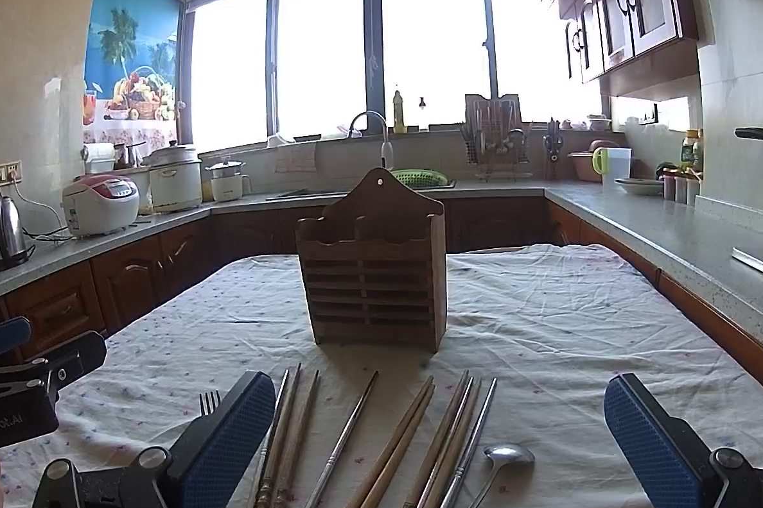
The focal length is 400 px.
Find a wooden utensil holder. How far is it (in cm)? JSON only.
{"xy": [373, 255], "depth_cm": 39.2}
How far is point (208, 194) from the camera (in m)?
1.809
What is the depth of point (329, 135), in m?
2.114
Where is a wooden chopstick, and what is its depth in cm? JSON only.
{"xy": [370, 504], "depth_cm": 20.2}
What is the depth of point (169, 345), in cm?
41.5
